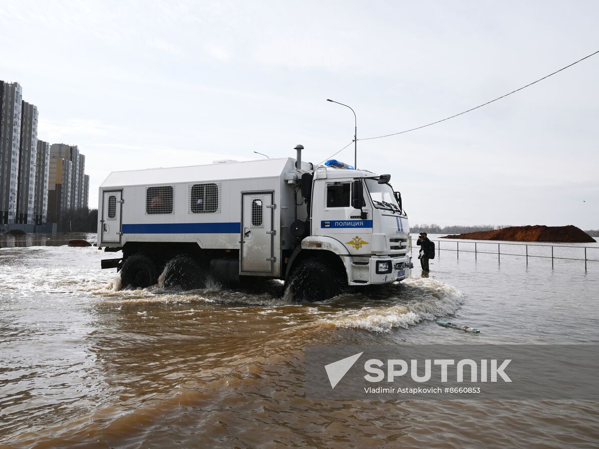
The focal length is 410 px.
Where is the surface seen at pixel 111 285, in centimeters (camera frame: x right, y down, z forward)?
(-555, 179, 1199)

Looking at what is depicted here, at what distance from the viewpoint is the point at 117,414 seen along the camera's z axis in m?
3.34

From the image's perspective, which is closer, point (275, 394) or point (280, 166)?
point (275, 394)

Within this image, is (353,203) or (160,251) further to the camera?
(160,251)

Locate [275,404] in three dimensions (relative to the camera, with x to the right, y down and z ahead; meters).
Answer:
(-0.22, 1.62, 3.71)

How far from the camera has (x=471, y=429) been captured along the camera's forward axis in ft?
11.3

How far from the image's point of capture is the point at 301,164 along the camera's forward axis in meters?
10.4

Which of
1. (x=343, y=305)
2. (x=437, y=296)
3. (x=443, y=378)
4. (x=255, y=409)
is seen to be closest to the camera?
(x=255, y=409)

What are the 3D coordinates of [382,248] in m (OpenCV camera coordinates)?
(1.72, 0.49, 8.76)

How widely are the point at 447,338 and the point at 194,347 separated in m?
3.84

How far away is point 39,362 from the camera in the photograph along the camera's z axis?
190 inches

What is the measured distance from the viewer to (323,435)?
3.18 m

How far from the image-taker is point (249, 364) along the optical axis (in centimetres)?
463

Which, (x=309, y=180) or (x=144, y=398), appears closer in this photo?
(x=144, y=398)

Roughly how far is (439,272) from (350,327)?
13366mm

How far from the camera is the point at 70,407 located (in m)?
3.51

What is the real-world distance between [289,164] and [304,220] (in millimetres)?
1477

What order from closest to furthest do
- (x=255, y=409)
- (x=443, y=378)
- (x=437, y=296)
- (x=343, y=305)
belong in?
1. (x=255, y=409)
2. (x=443, y=378)
3. (x=343, y=305)
4. (x=437, y=296)

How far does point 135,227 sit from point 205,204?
248 centimetres

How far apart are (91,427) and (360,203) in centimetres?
682

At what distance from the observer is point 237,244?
10180 mm

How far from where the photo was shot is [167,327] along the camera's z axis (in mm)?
6970

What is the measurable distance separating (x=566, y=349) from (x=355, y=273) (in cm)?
383
